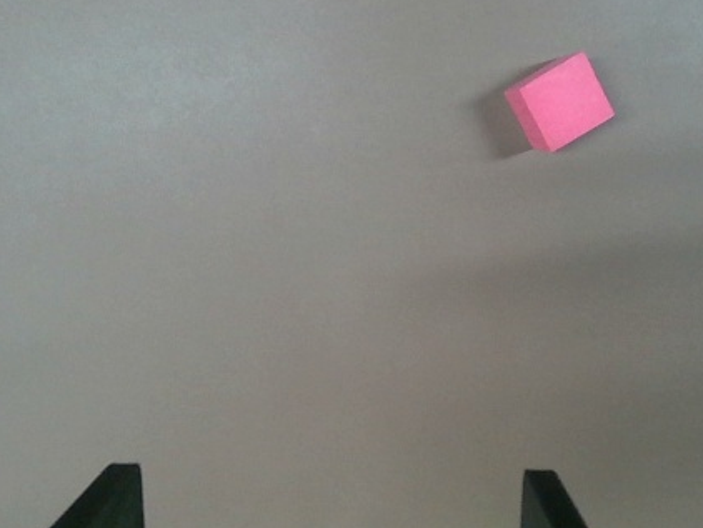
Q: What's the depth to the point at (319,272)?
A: ~61.6 cm
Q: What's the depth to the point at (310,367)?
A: ~63.9 cm
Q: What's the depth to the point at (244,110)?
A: ~58.4 cm
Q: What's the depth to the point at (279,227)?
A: ~60.8 cm
